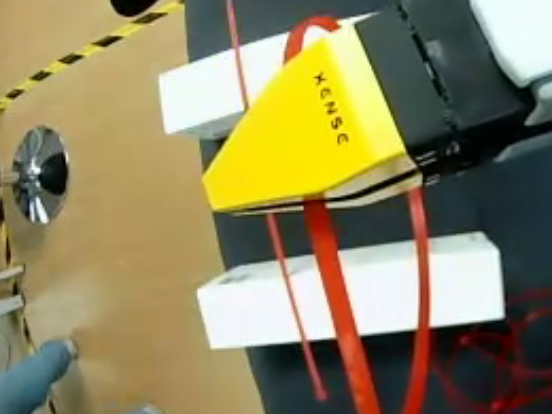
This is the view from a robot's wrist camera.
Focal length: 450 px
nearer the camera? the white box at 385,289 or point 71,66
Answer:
It's the white box at 385,289.
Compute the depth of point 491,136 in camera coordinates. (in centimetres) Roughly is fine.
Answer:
Somewhere near 8 centimetres.
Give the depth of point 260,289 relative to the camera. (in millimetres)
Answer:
It's 407 millimetres away.
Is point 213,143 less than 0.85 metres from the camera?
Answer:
yes
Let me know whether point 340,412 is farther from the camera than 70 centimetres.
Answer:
no
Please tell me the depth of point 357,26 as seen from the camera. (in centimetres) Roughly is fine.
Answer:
The depth is 7 centimetres.
